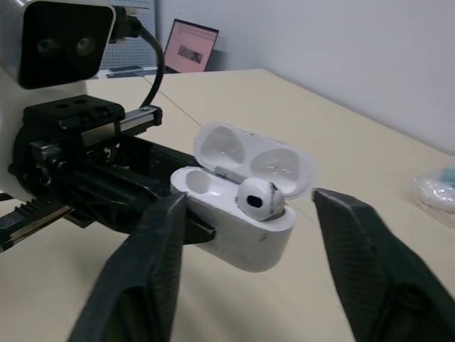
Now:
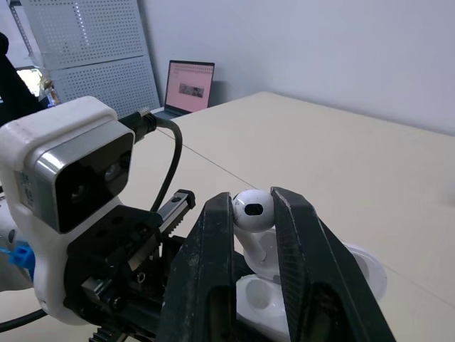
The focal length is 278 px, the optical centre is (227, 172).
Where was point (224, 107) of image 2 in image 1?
[219, 74]
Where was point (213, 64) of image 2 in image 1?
[217, 31]
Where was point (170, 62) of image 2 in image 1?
[175, 21]
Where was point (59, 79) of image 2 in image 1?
hidden
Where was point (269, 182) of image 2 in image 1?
hidden
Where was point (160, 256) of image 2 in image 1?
[118, 156]
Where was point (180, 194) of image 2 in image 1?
[150, 107]
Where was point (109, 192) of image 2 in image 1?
[78, 69]
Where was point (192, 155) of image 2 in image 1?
[177, 110]
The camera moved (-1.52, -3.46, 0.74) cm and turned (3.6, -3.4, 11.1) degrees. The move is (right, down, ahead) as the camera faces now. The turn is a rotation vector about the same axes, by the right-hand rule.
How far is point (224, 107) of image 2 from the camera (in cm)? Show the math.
In image 1: (219, 74)
Lens distortion: small
Corrected for the turn = (219, 74) rotated by (-3.6, 3.4, -11.1) degrees = (219, 95)
Disparity in y = 95 - 107 = -12 px
Pixels from centre = 95 - 172 = -77 px
Depth = (focal length * move down - pixels from centre * move ahead) / disparity = (278 * (-3.46) - (-77) * 0.74) / (-12) = (-961.88 - (-56.98)) / (-12) = -904.9 / (-12) = 75.4 cm
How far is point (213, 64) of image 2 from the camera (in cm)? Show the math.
In image 1: (217, 31)
Lens distortion: small
Corrected for the turn = (217, 31) rotated by (-3.6, 3.4, -11.1) degrees = (209, 55)
Disparity in y = 55 - 64 = -9 px, too small to triangulate
Depth: about 94.4 cm
